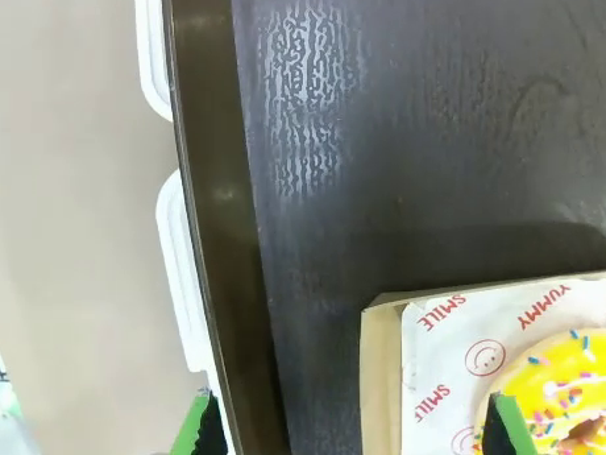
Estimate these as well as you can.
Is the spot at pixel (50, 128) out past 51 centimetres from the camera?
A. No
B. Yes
A. No
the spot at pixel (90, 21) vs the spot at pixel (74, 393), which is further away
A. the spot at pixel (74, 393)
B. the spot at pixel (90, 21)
A. the spot at pixel (74, 393)
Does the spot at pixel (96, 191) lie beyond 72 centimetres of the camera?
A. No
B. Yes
A. No
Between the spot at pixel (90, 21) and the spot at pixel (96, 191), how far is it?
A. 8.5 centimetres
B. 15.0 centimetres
B. 15.0 centimetres
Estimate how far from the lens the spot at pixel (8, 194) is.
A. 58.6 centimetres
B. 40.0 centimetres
B. 40.0 centimetres
